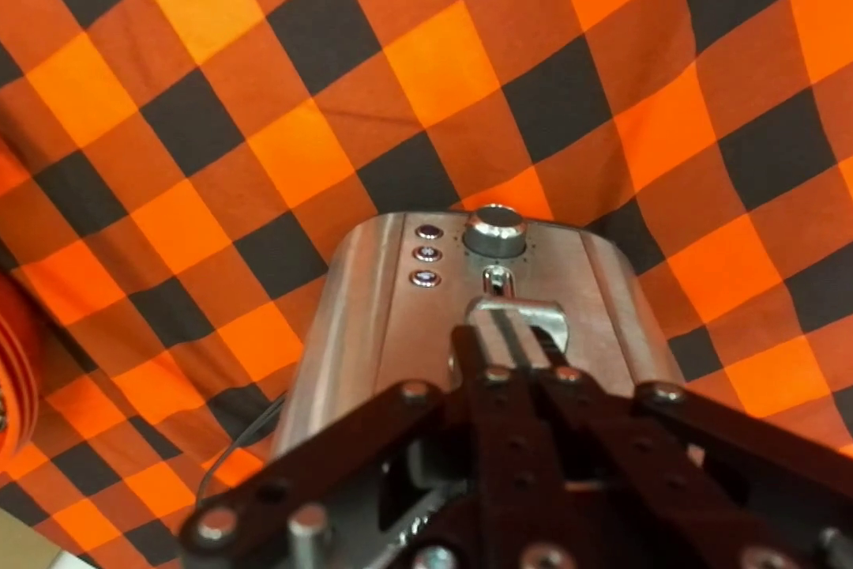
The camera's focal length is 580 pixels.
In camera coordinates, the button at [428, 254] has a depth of 10 inches.
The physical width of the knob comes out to 1 inch.
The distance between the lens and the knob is 10 inches.
